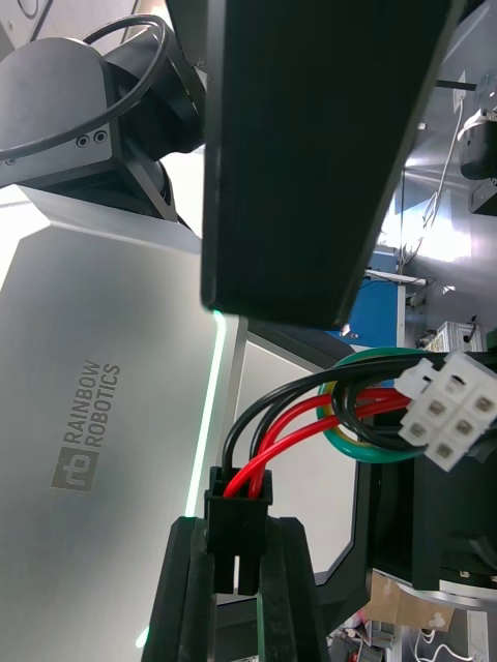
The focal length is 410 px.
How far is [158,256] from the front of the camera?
0.710 ft

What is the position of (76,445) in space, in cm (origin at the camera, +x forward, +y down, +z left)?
(18.0, 5.0, 7.4)

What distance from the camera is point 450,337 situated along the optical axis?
1979mm

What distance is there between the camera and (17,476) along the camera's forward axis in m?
0.169

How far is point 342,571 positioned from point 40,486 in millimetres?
172

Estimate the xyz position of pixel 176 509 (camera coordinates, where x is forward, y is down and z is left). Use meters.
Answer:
(0.190, 0.083, 0.031)

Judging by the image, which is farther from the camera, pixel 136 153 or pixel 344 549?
pixel 136 153

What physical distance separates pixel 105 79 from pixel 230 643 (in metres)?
0.352

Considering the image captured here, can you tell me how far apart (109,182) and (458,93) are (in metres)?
2.922

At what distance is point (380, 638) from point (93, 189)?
8.548 ft

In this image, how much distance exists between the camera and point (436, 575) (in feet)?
0.931

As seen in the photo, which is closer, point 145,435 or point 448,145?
point 145,435

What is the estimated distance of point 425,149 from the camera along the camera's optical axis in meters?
2.911

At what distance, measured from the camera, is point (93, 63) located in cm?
27.3

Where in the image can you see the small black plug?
[237,517]

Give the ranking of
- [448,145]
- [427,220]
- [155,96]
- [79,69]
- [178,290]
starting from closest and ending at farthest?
[178,290] → [79,69] → [155,96] → [448,145] → [427,220]

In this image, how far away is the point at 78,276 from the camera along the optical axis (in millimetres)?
197

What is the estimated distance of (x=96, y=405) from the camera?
18.7cm
